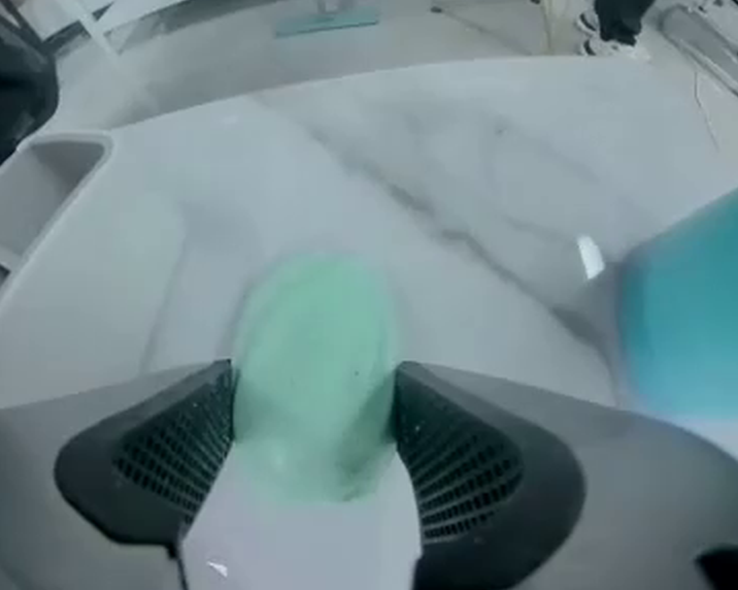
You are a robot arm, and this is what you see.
1. Can you tell how far the surface at <258, 250> is from the camera? A rough figure will do.
13 centimeters
2. How much farther from the camera is the surface at <277, 3> than the surface at <394, 298>? A rough figure will do.
71 centimeters
3. Does the surface at <390, 128> or the surface at <386, 417> sit farther from the camera?
the surface at <390, 128>
4. The surface at <522, 341> is how far from the camera? A rough figure will do.
12 centimeters
